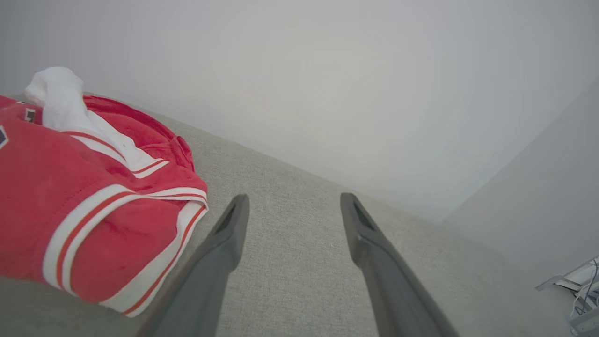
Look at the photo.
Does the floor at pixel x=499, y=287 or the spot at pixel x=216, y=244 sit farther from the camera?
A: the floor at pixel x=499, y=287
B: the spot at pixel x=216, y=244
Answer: A
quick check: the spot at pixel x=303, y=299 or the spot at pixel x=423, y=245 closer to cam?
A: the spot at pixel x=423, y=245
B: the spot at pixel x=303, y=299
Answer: B
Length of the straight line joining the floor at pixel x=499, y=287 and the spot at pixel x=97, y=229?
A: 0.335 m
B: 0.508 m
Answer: B
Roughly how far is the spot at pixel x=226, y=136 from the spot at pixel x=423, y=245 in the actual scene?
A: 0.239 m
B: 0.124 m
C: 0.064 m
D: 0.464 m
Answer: D
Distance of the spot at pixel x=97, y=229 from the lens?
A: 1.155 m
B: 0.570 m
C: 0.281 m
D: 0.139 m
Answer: D
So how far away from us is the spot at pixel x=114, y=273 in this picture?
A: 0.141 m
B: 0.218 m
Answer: A
